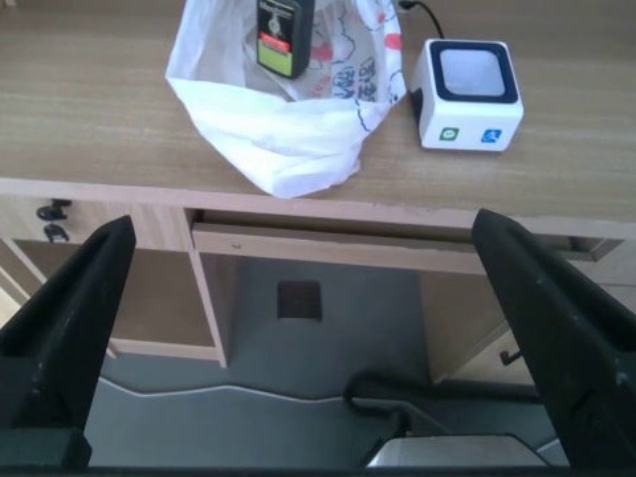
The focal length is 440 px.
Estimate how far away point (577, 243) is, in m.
0.54
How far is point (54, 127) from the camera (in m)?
0.51
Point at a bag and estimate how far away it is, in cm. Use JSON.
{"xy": [289, 127], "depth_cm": 41.5}
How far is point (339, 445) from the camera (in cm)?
98.8
